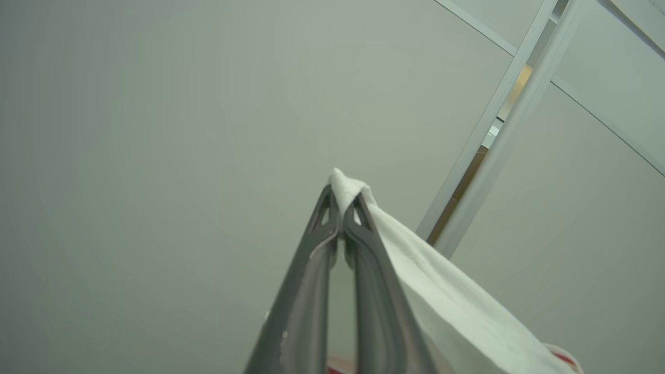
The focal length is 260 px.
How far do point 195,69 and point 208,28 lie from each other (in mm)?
86

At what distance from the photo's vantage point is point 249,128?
504 millimetres

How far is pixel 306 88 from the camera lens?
0.514 metres

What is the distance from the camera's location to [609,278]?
56.9 cm

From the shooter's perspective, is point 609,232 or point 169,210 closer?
point 169,210

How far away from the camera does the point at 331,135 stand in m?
0.518

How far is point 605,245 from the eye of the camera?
57.0 cm

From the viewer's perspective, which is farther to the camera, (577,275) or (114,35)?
(577,275)

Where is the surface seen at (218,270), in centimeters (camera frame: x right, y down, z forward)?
(-22.3, 18.1, 49.6)

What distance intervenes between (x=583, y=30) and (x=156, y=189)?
993 mm

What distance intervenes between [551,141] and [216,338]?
83.3 centimetres

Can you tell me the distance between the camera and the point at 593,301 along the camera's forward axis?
22.30 inches

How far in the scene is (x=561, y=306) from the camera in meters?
0.562

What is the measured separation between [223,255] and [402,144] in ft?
1.393

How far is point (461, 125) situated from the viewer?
53.9 cm

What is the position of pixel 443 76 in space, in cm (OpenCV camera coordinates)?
(23.8, -21.9, 53.7)

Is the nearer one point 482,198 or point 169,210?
point 169,210

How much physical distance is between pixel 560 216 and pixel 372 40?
1.893ft

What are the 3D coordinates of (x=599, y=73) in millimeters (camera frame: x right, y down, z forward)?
(623, -245, 556)

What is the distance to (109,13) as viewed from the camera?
48.5 cm

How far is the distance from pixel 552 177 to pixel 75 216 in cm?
101.4
